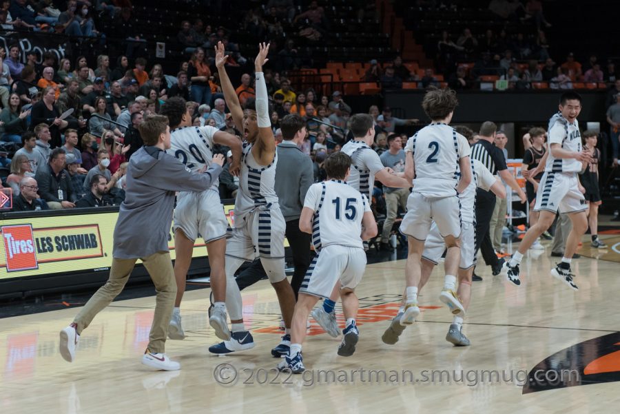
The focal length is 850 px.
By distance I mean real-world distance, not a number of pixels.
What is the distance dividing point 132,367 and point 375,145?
449 inches

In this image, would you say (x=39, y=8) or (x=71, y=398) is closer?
(x=71, y=398)

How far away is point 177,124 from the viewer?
7.01m

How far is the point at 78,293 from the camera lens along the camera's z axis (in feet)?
34.9

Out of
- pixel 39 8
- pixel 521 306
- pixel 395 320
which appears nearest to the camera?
pixel 395 320

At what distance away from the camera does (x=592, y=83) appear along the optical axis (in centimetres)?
2422

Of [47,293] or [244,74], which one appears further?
[244,74]

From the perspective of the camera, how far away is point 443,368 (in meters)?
6.33

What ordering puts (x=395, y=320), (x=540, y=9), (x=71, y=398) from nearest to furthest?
(x=71, y=398)
(x=395, y=320)
(x=540, y=9)

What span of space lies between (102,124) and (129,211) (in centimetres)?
870

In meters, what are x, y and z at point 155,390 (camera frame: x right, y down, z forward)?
(-1.06, 1.26, 5.80)

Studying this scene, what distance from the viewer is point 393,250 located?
14867 mm

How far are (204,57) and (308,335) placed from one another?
11535 millimetres

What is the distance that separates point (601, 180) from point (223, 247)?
20.5 m

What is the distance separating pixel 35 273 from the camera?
10195mm

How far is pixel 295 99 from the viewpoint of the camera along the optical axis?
64.6 feet

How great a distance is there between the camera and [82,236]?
10.7m

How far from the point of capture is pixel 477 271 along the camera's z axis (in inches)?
475

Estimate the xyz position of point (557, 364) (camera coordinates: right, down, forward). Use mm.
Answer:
(1867, 1184, 6379)

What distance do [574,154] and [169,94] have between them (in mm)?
9147

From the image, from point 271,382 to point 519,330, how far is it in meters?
2.82

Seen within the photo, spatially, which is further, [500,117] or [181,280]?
[500,117]

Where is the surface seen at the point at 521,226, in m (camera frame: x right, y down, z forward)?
(4.42, 0.42, 17.64)
